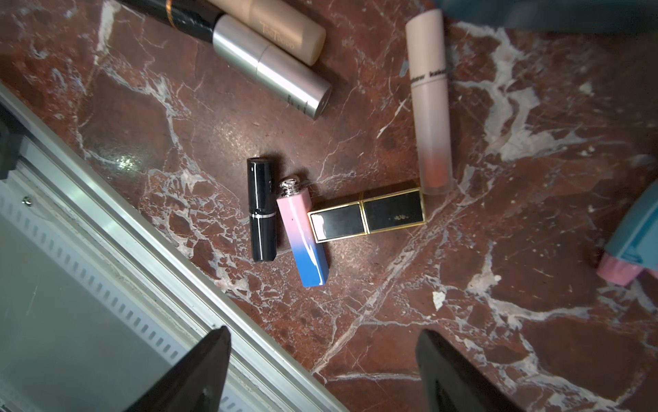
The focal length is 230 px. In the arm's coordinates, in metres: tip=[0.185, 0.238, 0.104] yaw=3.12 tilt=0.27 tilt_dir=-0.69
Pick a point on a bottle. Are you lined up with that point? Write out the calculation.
Bottle: pixel (293, 201)
Where the gripper would land: (348, 238)
Error right in the image ≈ -0.038 m
Error up in the image ≈ 0.033 m
Image right, in the arm's axes = (cos(yaw), sin(yaw)) = (cos(3.12), sin(3.12)) = (-1.000, 0.022)
Image up, in the arm's axes = (-sin(yaw), cos(yaw)) = (-0.022, -1.000)
Move = error right × image right + error up × image up = -0.038 × (-1.000, 0.022) + 0.033 × (-0.022, -1.000) = (0.037, -0.034) m
Target = tip + move = (0.185, 0.238) + (0.037, -0.034) = (0.222, 0.204) m
Distance to move = √(0.037² + (-0.034)²) = 0.050 m
Lined up (within 0.02 m)? 0.050 ≥ 0.02, so no
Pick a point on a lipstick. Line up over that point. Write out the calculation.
Lipstick: pixel (259, 165)
Where the gripper would land: (348, 238)
Error right in the image ≈ -0.062 m
Error up in the image ≈ 0.055 m
Image right, in the arm's axes = (cos(yaw), sin(yaw)) = (cos(3.12), sin(3.12)) = (-1.000, 0.022)
Image up, in the arm's axes = (-sin(yaw), cos(yaw)) = (-0.022, -1.000)
Move = error right × image right + error up × image up = -0.062 × (-1.000, 0.022) + 0.055 × (-0.022, -1.000) = (0.061, -0.056) m
Target = tip + move = (0.185, 0.238) + (0.061, -0.056) = (0.246, 0.182) m
Distance to move = √(0.061² + (-0.056)²) = 0.083 m
Already lined up (within 0.02 m)? 0.083 ≥ 0.02, so no
